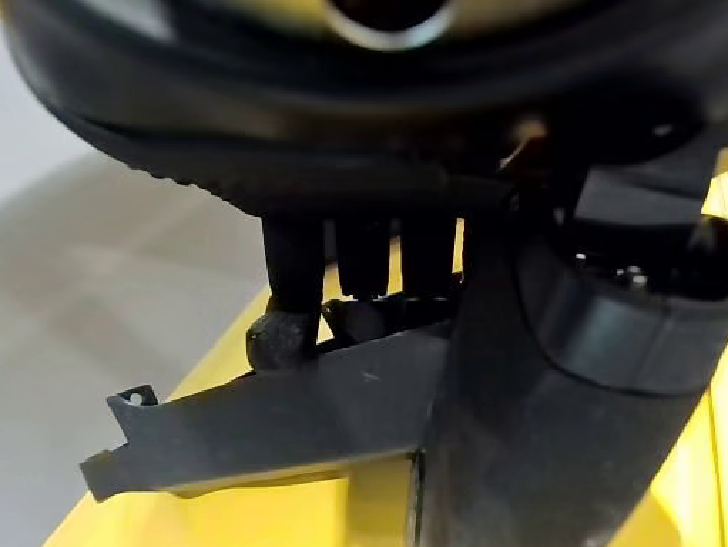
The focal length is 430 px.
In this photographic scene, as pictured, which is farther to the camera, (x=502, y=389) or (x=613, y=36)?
(x=502, y=389)

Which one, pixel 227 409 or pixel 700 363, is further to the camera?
pixel 227 409

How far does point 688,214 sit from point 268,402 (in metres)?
0.10

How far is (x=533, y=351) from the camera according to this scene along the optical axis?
65mm

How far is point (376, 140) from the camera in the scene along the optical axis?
0.192 ft

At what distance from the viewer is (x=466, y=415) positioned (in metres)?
0.08

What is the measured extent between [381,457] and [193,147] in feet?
0.27

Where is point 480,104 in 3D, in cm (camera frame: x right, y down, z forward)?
(1.5, -2.1, 5.4)

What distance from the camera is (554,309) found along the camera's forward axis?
0.06 meters

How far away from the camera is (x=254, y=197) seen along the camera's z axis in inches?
3.20

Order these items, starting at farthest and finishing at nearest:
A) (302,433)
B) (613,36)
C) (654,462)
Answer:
(302,433) > (654,462) > (613,36)

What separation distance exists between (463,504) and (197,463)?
0.284ft

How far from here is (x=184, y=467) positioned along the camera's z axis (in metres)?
0.14

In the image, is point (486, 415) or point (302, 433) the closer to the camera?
point (486, 415)

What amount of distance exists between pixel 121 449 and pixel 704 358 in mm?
169

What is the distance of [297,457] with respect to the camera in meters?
0.12

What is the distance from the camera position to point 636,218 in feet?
0.19

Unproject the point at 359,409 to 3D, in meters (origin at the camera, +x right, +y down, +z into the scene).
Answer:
(-0.001, 0.034, 0.107)

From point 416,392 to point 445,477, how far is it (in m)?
0.02

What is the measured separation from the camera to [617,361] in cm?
5.7

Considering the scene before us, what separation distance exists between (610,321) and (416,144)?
0.04m

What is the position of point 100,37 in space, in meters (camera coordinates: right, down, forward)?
(-0.028, -0.025, 0.051)

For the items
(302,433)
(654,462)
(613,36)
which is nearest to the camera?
(613,36)
